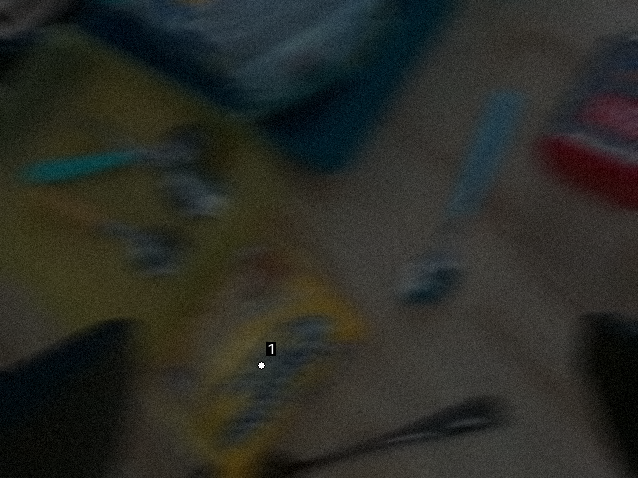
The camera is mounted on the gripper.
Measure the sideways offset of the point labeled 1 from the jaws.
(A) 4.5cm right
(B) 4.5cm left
(B)
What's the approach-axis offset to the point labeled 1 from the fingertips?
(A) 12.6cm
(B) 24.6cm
(B)
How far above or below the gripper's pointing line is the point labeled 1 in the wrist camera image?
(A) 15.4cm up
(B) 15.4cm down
(B)
